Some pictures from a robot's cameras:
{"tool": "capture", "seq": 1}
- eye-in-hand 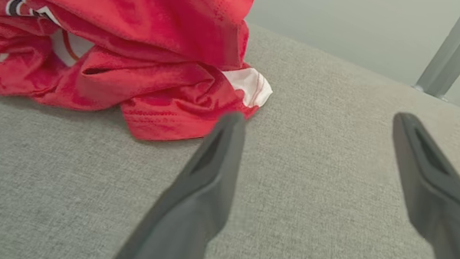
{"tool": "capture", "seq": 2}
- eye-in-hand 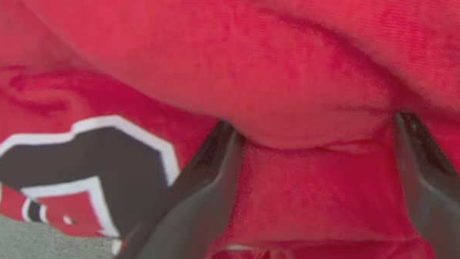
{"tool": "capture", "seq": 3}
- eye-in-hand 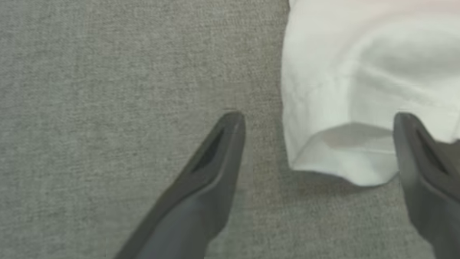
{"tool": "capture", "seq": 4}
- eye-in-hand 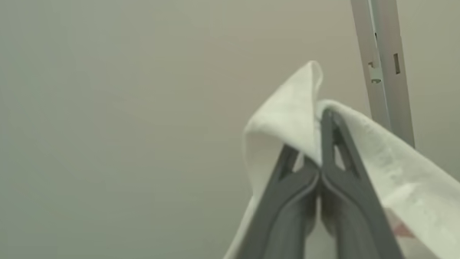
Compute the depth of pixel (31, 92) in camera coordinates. 51.2 centimeters
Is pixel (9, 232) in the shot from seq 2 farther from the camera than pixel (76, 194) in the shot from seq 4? No
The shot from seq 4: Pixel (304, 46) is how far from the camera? 53.2 centimeters
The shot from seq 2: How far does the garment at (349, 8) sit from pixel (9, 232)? 19.1 centimeters
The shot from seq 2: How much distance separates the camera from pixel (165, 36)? 8.6 centimeters
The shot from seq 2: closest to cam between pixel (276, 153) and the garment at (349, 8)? The garment at (349, 8)
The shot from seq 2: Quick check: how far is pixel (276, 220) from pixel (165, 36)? 5.5 centimeters
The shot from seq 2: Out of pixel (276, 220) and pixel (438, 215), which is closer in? Pixel (438, 215)
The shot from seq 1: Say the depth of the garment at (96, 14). 24.0 centimeters
